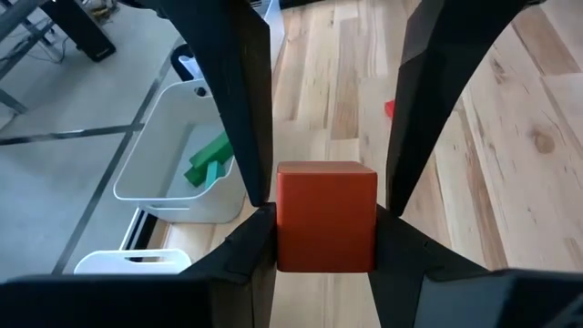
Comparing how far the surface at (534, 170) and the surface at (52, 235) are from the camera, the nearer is the surface at (534, 170).
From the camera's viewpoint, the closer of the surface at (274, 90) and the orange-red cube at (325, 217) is the orange-red cube at (325, 217).
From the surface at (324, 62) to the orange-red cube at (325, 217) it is 0.453 m.
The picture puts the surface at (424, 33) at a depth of 0.085 m.
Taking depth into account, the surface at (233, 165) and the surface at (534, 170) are 0.326 m apart.
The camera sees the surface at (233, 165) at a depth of 0.350 m.
